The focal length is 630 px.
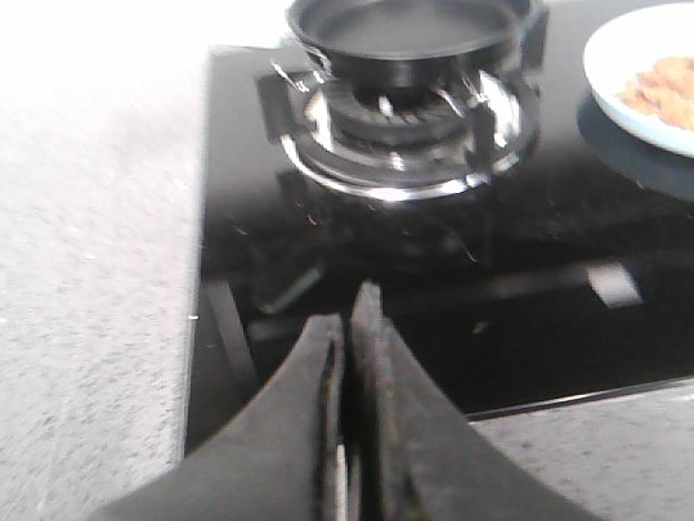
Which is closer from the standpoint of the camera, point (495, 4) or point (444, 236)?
point (444, 236)

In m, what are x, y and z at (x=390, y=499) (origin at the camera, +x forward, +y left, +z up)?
(0.066, -0.004, -0.024)

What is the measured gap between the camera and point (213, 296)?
13.85 inches

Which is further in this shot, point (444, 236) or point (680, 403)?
point (444, 236)

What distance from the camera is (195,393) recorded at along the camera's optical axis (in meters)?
0.307

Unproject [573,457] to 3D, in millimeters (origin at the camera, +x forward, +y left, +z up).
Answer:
(268, -94, -81)

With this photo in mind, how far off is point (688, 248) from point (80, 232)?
361 millimetres

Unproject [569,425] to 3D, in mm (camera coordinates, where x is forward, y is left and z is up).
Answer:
(278, -96, -71)

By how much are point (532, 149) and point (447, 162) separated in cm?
6.6

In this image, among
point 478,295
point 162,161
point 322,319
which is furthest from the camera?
point 162,161

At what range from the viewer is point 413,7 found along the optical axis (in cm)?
44.4

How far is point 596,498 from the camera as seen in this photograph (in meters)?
0.254

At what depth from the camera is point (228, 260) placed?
0.372m

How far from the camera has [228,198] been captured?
16.34 inches

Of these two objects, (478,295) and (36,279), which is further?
(36,279)

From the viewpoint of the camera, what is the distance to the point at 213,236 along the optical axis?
39.0cm

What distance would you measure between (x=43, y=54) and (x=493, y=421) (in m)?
0.557

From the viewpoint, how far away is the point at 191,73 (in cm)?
55.4

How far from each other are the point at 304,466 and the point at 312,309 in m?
0.273

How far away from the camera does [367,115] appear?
15.84 inches

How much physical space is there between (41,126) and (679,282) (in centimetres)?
47.3

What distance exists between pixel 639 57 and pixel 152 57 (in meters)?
0.421

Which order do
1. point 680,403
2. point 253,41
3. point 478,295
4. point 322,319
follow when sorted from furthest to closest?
point 253,41 > point 478,295 > point 680,403 > point 322,319
